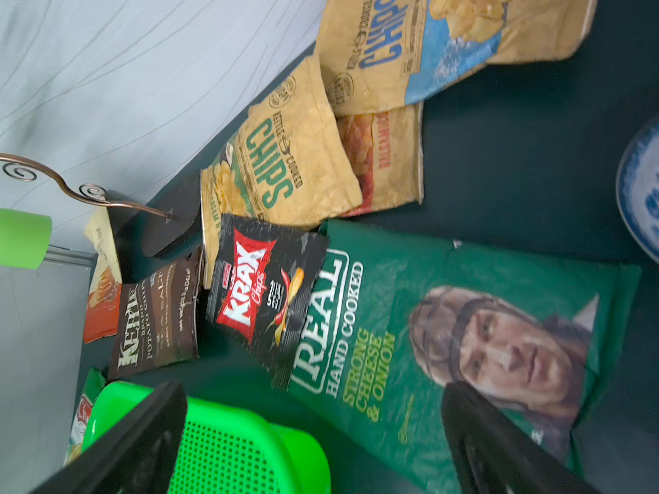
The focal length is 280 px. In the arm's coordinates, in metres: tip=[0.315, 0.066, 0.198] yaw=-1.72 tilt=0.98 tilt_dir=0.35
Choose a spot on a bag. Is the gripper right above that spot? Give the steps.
Bag: at (427, 313)
Spot straight below the gripper: (433, 372)
Error right in the picture ~ 0.003 m
Error up in the picture ~ 0.044 m
Picture right, in the arm's axes = (cos(yaw), sin(yaw)) = (cos(-1.72), sin(-1.72)) = (-0.149, -0.989)
Picture up, in the arm's axes = (-sin(yaw), cos(yaw)) = (0.989, -0.149)
Move = error right * picture right + error up * picture up = 0.003 * (-0.149, -0.989) + 0.044 * (0.989, -0.149) = (0.043, -0.010) m
Target = tip + move = (0.315, 0.066) + (0.043, -0.010) = (0.358, 0.056) m
Distance to move = sqrt(0.043**2 + (-0.010)**2) = 0.044 m
Lined up (within 0.02 m)? 0.044 >= 0.02, so no
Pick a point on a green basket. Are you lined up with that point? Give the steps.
Green basket: at (240, 453)
Spot straight below the gripper: (433, 372)
Error right in the picture ~ -0.212 m
Error up in the picture ~ -0.085 m
Picture right, in the arm's axes = (cos(yaw), sin(yaw)) = (cos(-1.72), sin(-1.72)) = (-0.149, -0.989)
Picture up, in the arm's axes = (-sin(yaw), cos(yaw)) = (0.989, -0.149)
Move = error right * picture right + error up * picture up = -0.212 * (-0.149, -0.989) + (-0.085) * (0.989, -0.149) = (-0.052, 0.222) m
Target = tip + move = (0.315, 0.066) + (-0.052, 0.222) = (0.263, 0.288) m
Distance to move = sqrt((-0.052)**2 + 0.222**2) = 0.228 m
Lined up (within 0.02 m)? 0.228 >= 0.02, so no
